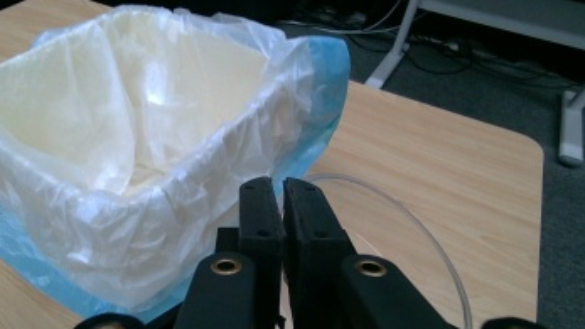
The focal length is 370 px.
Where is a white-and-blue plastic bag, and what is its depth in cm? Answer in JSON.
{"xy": [103, 139], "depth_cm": 29.7}
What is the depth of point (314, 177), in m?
0.37
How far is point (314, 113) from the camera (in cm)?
23.7
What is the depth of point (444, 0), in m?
1.49
